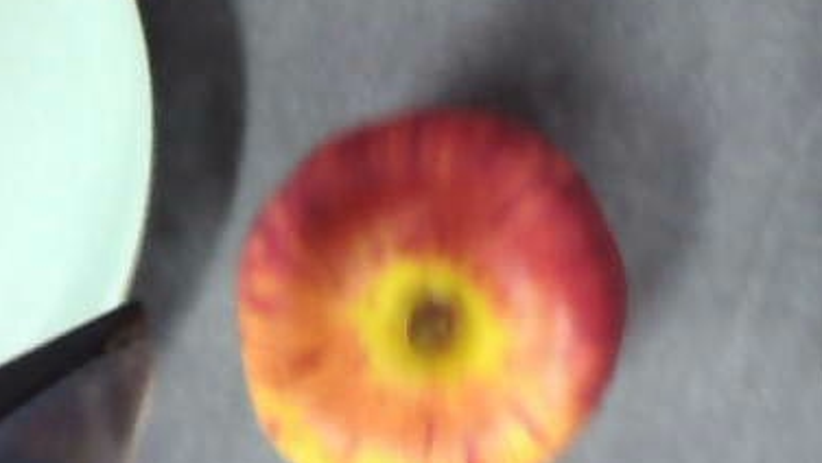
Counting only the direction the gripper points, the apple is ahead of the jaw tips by 0.03 metres.
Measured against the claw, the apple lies left.
